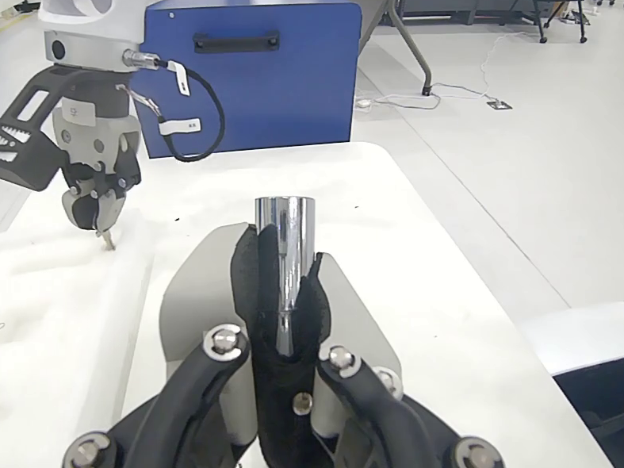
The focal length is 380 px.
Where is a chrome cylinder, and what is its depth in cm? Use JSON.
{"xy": [285, 233], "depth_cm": 11.7}
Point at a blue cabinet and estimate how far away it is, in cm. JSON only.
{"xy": [266, 66], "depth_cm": 64.3}
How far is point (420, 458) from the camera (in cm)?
6.7
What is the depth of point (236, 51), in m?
0.620
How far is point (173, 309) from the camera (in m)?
0.097
